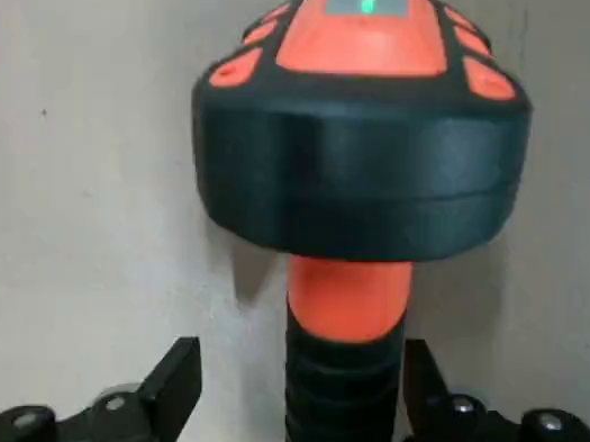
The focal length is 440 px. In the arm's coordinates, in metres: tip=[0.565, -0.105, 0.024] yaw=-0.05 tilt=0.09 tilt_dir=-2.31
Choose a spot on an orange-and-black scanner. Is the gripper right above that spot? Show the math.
Orange-and-black scanner: at (362, 123)
Going straight down, the gripper lands at: (304, 355)
Error right in the picture: about 0.019 m
Error up in the picture: about 0.080 m
Picture right, in the arm's axes = (cos(yaw), sin(yaw)) = (cos(-0.05), sin(-0.05)) = (0.999, -0.050)
Picture up, in the arm's axes = (-sin(yaw), cos(yaw)) = (0.050, 0.999)
Move = error right * picture right + error up * picture up = 0.019 * (0.999, -0.050) + 0.080 * (0.050, 0.999) = (0.023, 0.079) m
Goal = tip + move = (0.565, -0.105) + (0.023, 0.079) = (0.588, -0.026) m
Distance to move = sqrt(0.023^2 + 0.079^2) = 0.082 m
Lined up (within 0.02 m)? 0.082 >= 0.02, so no
